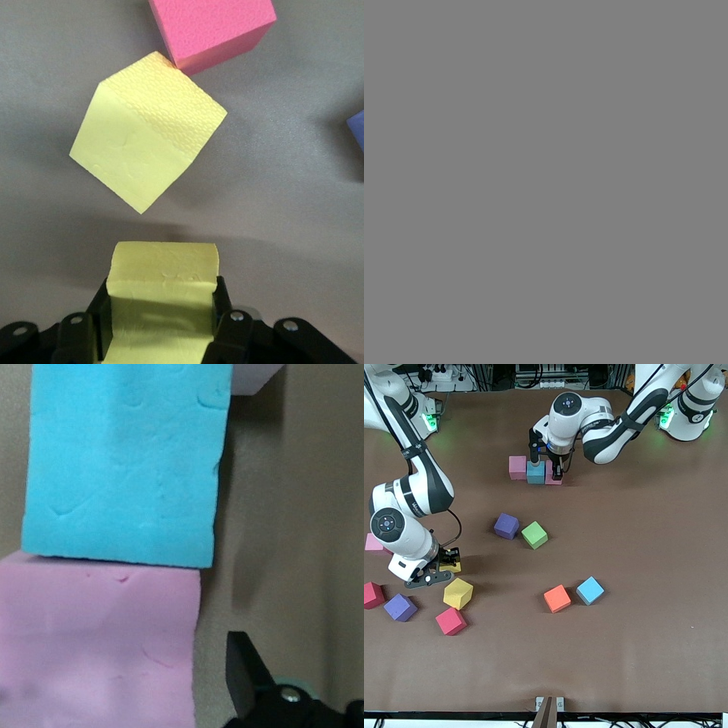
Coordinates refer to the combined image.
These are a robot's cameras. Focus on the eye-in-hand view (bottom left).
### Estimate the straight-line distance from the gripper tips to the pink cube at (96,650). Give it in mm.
53 millimeters, roughly.

